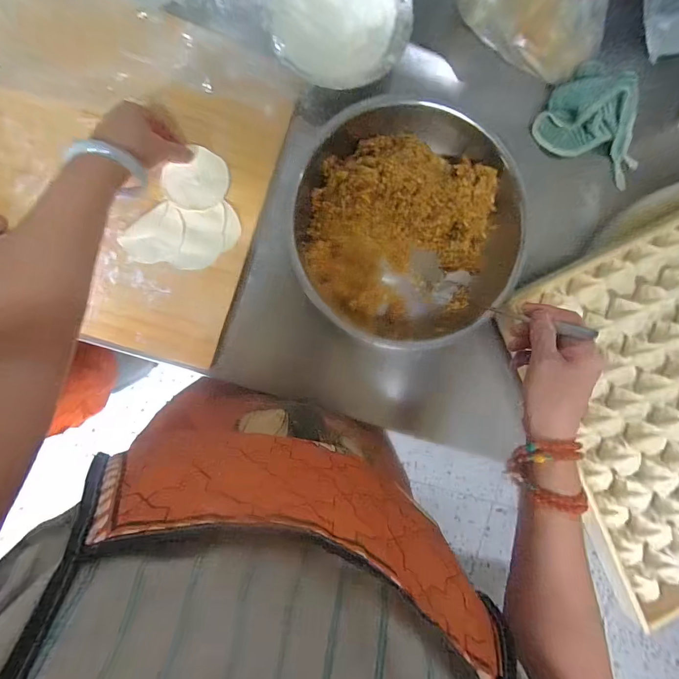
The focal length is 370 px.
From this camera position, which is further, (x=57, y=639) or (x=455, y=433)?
(x=455, y=433)

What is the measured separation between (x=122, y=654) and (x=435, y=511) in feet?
4.671

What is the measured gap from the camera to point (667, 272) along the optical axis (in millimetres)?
499

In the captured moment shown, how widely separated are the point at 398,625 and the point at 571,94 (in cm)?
64.2

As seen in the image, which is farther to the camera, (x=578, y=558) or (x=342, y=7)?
(x=342, y=7)

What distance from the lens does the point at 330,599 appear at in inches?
7.08

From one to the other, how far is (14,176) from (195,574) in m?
0.524

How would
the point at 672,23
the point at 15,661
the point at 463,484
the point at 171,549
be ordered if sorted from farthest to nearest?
the point at 463,484 > the point at 672,23 > the point at 171,549 > the point at 15,661

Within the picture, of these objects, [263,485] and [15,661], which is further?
[263,485]

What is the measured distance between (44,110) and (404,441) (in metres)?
1.342

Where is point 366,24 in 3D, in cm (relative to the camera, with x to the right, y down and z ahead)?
(3.6, -41.5, 48.2)

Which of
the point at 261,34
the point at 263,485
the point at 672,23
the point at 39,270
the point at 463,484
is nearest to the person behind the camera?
the point at 263,485

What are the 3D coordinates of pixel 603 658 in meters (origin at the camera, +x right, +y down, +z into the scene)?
(0.204, 0.246, 0.282)

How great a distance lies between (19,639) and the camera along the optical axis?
13.3cm

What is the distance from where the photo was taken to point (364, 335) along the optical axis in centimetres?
45.4

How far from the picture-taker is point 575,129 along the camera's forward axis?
1.660 ft

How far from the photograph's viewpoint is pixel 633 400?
0.485 metres

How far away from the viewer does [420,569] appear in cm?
21.7

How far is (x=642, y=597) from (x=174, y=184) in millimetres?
832

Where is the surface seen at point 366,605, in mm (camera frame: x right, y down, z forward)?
(14, 133, 183)

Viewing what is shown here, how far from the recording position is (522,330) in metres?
0.369

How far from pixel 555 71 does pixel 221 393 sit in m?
0.637

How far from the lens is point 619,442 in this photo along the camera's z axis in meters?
0.516
